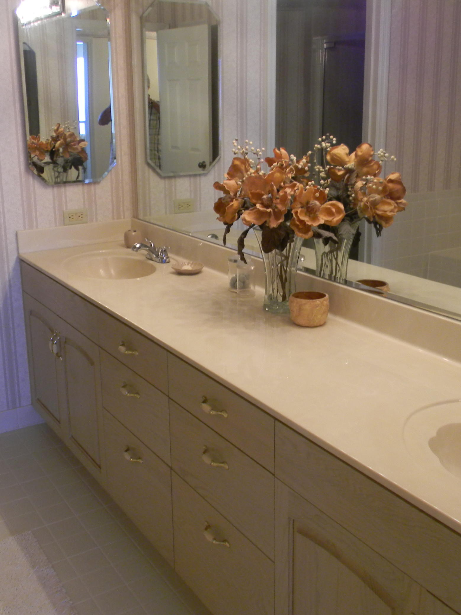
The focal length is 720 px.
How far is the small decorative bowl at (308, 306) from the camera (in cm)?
214.7
